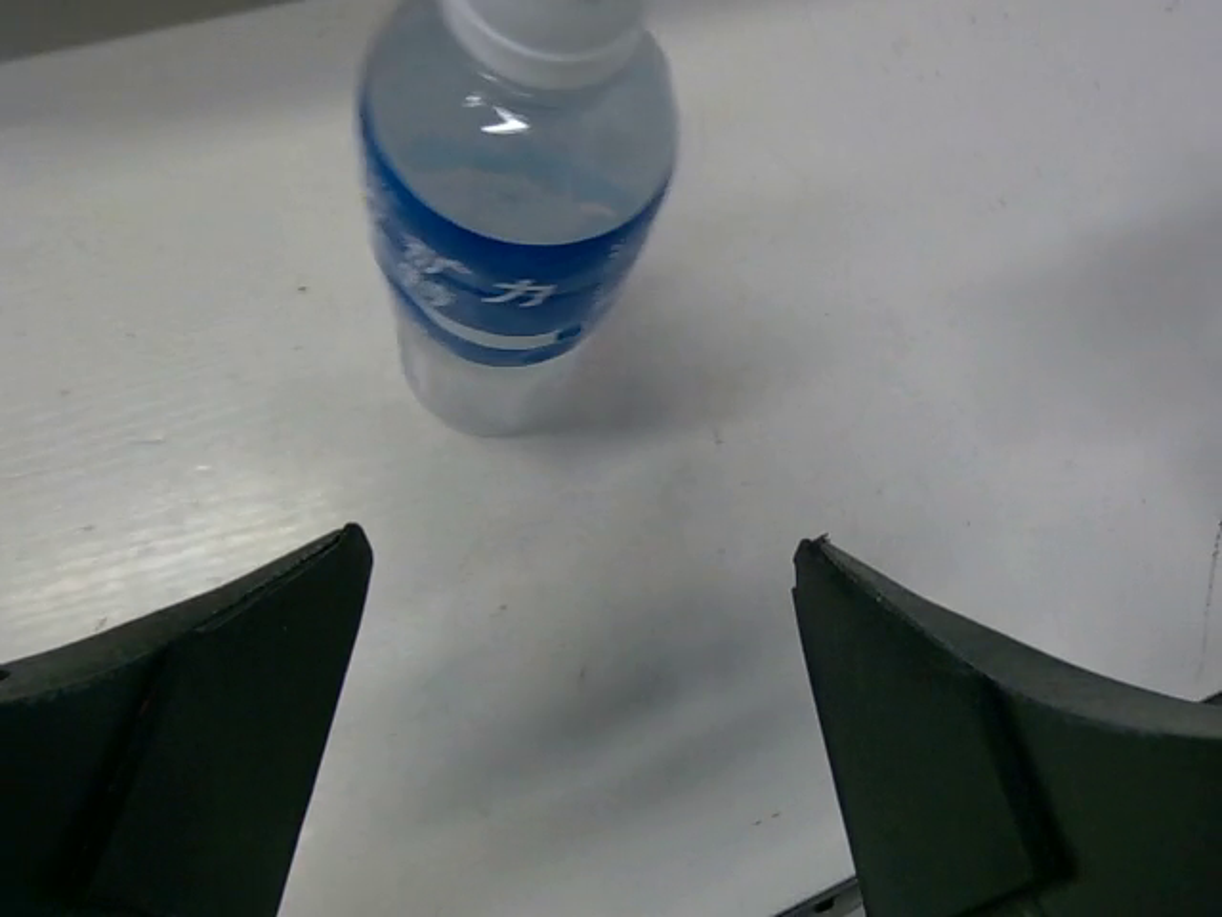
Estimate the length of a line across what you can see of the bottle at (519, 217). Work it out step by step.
True size ≈ 5.9 cm
Endpoints: (369, 217), (653, 217)
Size in the image = 653 - 369 = 284 px
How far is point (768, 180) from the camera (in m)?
0.333
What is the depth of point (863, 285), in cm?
33.5
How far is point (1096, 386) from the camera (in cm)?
35.3
